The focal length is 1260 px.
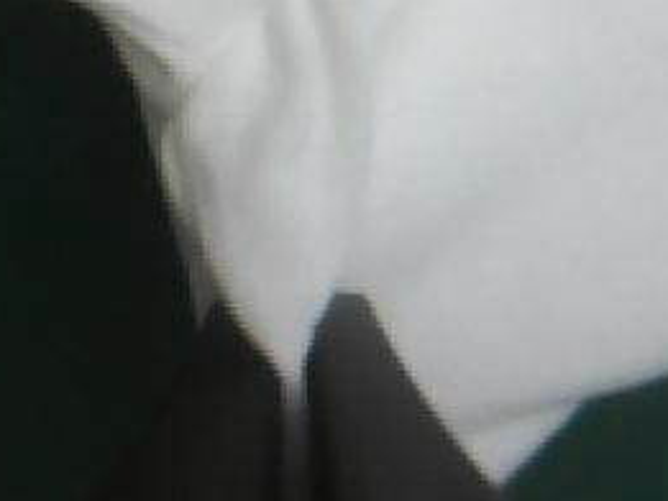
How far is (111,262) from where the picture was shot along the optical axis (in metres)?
0.15

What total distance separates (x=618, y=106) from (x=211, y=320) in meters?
0.06

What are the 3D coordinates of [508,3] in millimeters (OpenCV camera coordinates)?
(20, -28, 143)

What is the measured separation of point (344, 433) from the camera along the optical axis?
0.306 feet

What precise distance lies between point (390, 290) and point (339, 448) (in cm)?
5.5

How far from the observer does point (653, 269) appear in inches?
6.16

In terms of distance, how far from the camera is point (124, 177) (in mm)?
150

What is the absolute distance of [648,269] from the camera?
6.15 inches

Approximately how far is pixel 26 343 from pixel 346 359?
6.3 cm

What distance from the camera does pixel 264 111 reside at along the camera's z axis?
12.5 cm

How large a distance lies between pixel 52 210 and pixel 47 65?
1.8cm

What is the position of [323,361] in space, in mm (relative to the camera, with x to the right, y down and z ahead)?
(-1, 9, 103)

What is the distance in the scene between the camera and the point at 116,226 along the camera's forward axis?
0.497ft

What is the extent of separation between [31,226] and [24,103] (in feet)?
0.05

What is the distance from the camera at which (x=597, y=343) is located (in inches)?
6.21

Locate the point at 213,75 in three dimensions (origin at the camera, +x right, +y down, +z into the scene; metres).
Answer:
(-0.012, -0.017, 0.123)

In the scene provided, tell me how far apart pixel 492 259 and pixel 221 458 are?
0.07 metres

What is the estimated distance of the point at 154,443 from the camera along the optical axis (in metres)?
0.09
